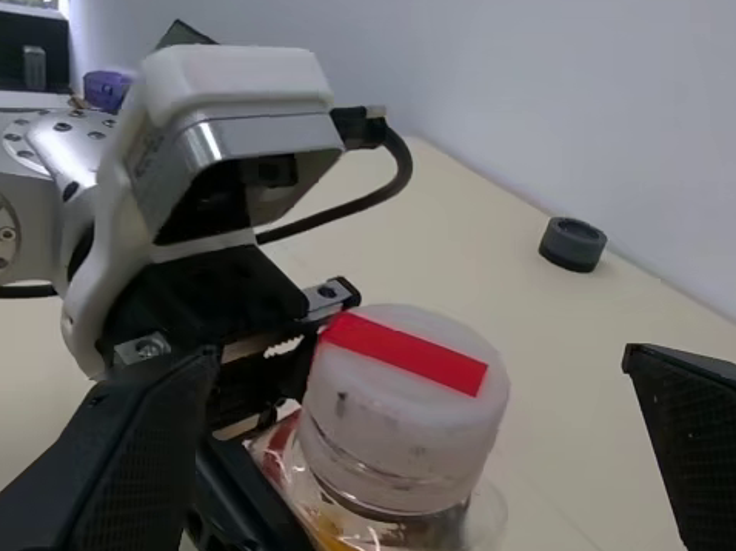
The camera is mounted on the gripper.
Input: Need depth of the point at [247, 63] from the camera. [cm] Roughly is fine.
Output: ~13 cm
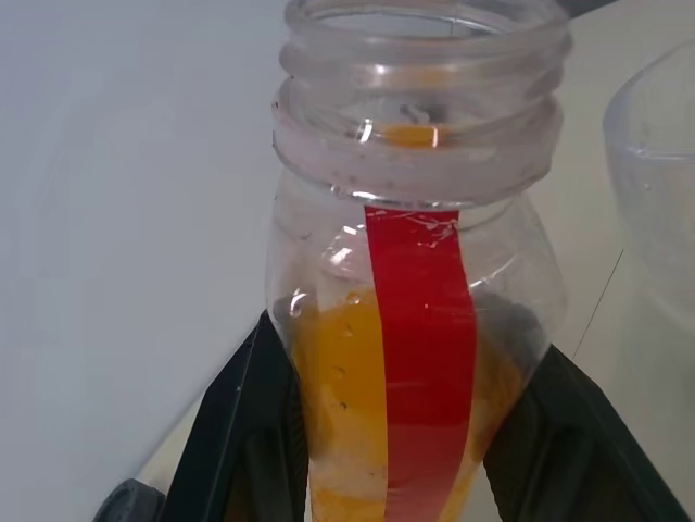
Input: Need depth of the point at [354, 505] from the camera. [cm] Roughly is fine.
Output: ~8 cm
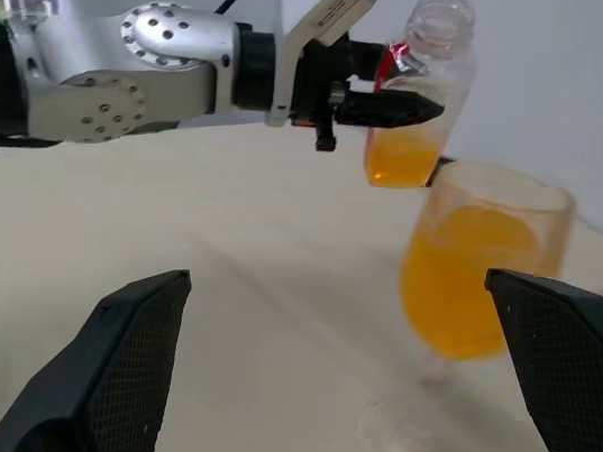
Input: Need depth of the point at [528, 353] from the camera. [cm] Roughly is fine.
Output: ~9 cm
